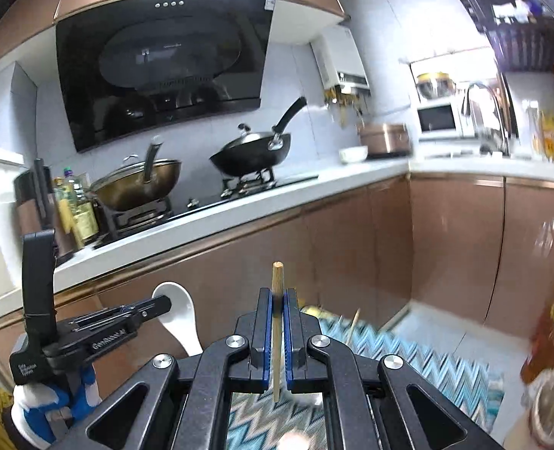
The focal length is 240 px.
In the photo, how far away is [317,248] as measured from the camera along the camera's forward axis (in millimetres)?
685

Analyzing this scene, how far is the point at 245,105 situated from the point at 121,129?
597 millimetres

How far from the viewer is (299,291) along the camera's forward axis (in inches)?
26.37

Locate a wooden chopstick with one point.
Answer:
(277, 292)

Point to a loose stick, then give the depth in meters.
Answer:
(353,324), 0.525 meters

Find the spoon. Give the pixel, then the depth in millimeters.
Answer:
(179, 320), 214 millimeters

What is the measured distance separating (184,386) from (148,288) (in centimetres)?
48.0

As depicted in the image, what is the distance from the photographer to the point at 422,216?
2.985 ft

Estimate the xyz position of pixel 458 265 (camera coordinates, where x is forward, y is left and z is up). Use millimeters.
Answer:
(789, -794, -165)

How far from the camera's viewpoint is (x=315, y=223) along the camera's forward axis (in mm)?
670

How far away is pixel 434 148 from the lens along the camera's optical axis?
3.894 feet

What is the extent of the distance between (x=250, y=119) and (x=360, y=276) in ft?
3.011

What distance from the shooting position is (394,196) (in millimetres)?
867

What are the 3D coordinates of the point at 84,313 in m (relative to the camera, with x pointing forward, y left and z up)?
(0.373, 0.442, -0.196)

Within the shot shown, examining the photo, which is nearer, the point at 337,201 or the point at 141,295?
the point at 141,295

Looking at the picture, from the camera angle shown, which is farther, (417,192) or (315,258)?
(417,192)

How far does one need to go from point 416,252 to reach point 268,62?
1.307 metres

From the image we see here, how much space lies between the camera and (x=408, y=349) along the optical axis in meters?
0.402

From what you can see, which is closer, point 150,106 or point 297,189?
point 297,189

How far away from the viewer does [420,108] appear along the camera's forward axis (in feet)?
3.802
